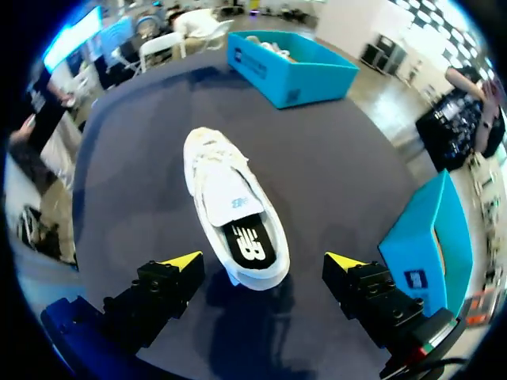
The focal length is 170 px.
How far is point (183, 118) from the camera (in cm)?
35.1
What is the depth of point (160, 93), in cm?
39.0
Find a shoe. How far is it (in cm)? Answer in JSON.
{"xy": [234, 217], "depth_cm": 17.9}
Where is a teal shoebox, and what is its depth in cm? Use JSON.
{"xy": [321, 75], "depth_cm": 33.7}
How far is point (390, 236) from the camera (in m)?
0.281
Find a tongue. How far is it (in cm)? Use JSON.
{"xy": [230, 199], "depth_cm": 18.8}
